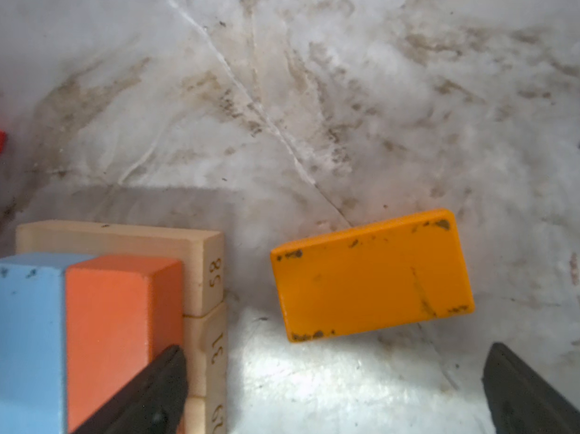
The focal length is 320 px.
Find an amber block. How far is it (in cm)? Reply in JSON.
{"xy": [372, 275], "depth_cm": 9.6}
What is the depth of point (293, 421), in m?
0.115
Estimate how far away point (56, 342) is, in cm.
9.4
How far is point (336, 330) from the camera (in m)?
0.098
